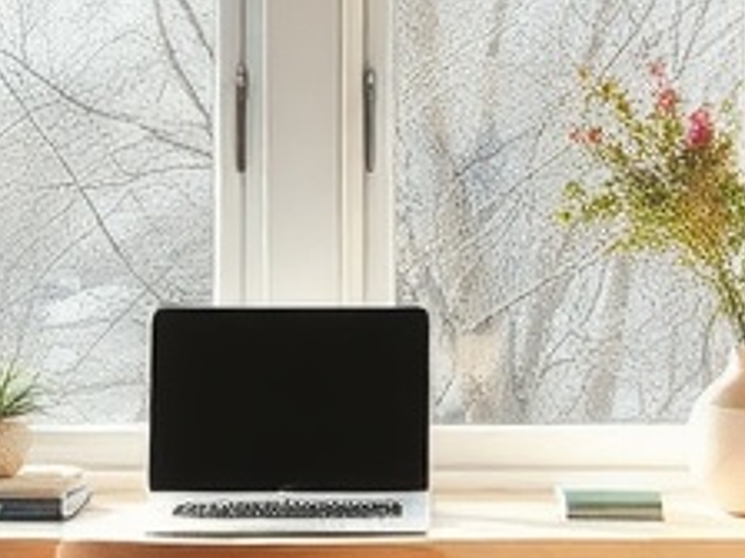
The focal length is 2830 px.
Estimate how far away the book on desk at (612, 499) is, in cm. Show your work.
Edge pixels: (560, 501), (664, 501)
Real span ~ 15.4 cm
Apparent span = 664 - 560 = 104 px
Depth = focal length * real span / apparent span = 2830 * 15.4 / 104 = 419.1 cm
